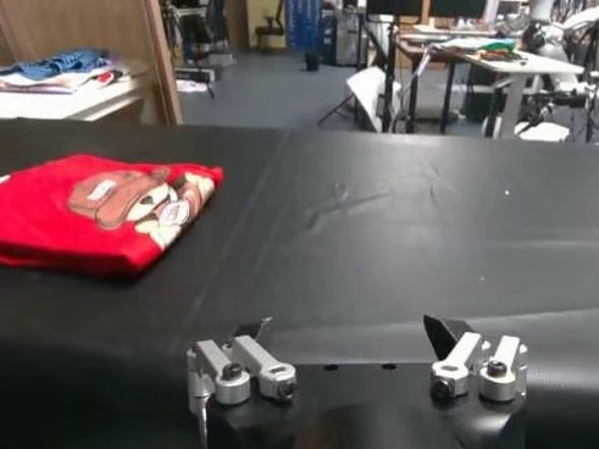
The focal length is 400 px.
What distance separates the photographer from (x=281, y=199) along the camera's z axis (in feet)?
1.784

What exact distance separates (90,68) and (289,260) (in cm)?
105.3

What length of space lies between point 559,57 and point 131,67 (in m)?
2.344

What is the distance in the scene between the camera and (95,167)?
1.746 ft

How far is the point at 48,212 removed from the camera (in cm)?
44.9

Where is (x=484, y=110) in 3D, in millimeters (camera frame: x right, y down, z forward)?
(1801, -1106, 3758)

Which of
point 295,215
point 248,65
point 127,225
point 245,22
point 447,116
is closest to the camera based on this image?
point 127,225

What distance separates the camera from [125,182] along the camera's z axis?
1.644 feet

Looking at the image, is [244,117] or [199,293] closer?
[199,293]

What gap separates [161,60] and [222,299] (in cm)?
107.1

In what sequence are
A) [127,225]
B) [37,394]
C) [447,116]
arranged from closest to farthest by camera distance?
[37,394], [127,225], [447,116]

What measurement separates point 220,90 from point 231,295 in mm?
4733

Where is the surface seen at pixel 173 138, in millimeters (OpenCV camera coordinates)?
(-231, -159, 766)

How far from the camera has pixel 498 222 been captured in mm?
481

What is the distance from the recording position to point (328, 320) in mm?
344

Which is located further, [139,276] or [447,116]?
[447,116]

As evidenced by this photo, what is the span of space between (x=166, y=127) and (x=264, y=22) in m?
7.083

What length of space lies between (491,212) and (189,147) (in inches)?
20.07

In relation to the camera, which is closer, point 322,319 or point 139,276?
point 322,319

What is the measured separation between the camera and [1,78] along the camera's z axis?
1.102 metres

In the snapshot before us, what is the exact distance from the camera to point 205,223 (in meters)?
0.493

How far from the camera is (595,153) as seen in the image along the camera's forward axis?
684 mm

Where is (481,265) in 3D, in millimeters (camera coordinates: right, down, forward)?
(192, 43, 407)
